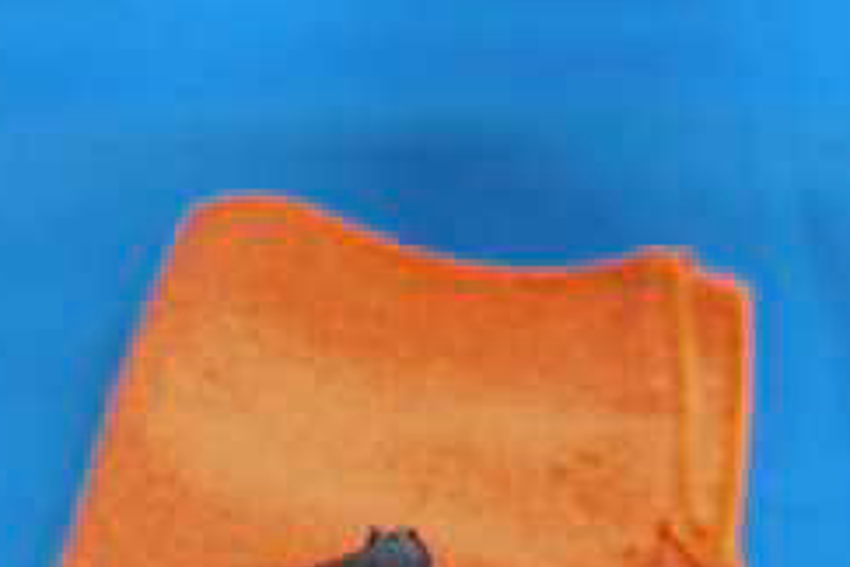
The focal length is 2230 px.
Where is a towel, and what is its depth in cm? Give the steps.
Position in the image: (334, 383)
Opposite edges: (103, 425), (746, 425)
Size in the image = 746 - 103 = 643 px
Real size ≈ 15.1 cm
Depth = focal length × real size / size in the image = 2230 × 15.1 / 643 = 52.4 cm
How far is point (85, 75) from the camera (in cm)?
67.4
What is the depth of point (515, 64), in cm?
69.1
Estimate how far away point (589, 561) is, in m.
0.483
